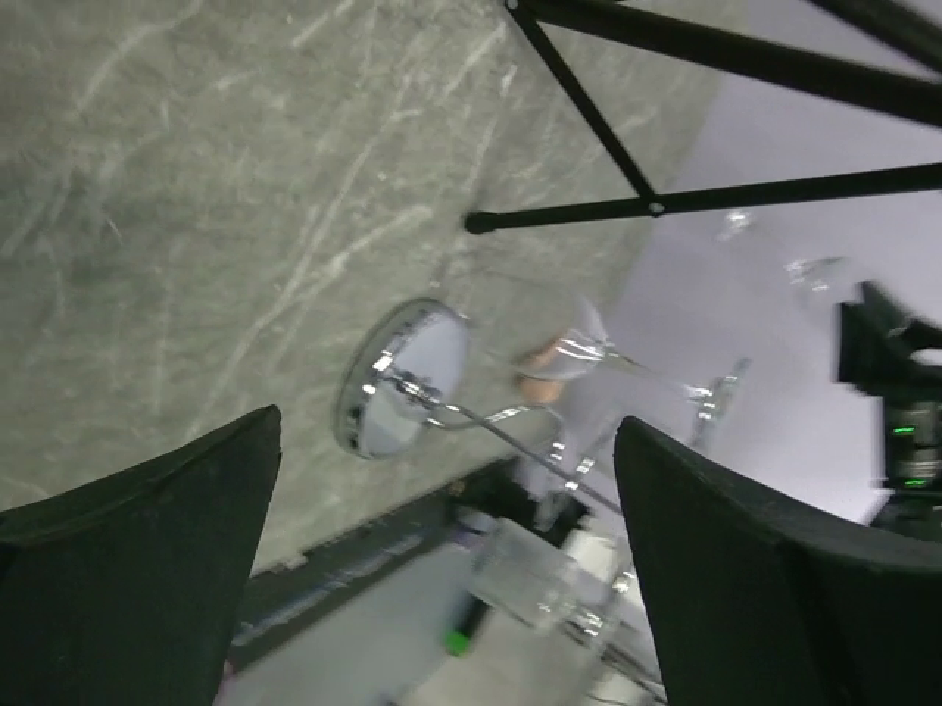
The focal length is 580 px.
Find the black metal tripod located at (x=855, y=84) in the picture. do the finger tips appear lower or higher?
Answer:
lower
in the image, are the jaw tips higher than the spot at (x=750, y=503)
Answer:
yes
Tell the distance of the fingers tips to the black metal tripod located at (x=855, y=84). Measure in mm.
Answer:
around 275 mm
